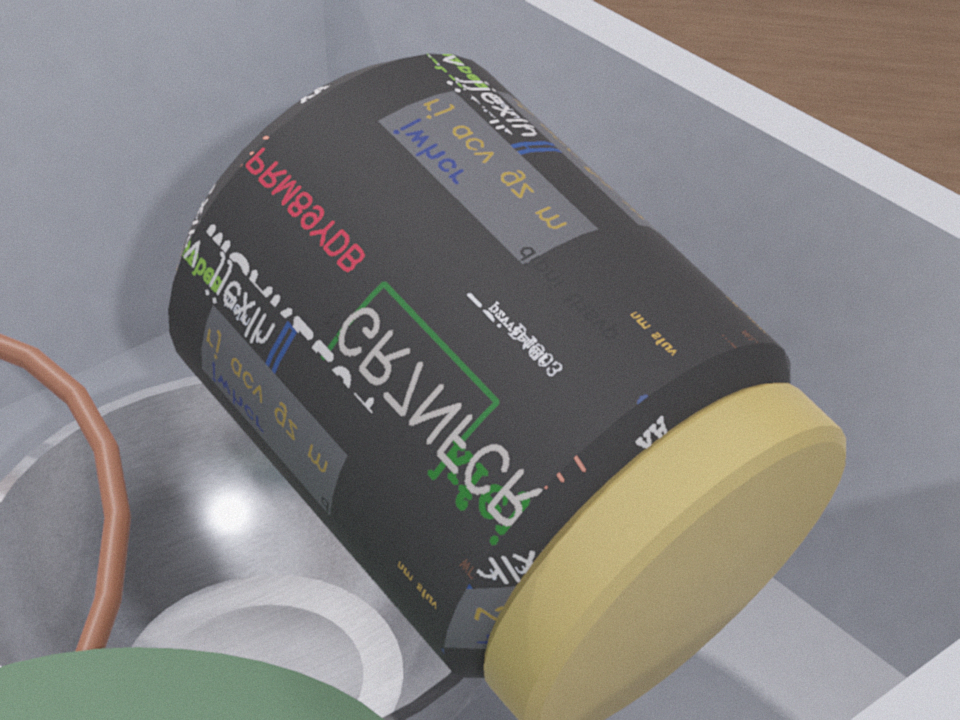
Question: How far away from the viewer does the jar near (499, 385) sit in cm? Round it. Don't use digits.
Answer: Thirty-one centimetres

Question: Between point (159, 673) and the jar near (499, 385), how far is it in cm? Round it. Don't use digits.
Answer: Nine centimetres

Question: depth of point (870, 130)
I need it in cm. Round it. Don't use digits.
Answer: Two hundred fourteen centimetres

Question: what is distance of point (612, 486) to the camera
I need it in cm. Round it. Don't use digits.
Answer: Thirty centimetres

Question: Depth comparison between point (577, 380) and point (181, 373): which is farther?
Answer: Point (181, 373)

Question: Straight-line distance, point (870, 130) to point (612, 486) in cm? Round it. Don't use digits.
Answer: One hundred ninety-one centimetres

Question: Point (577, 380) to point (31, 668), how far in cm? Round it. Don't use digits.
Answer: Twelve centimetres

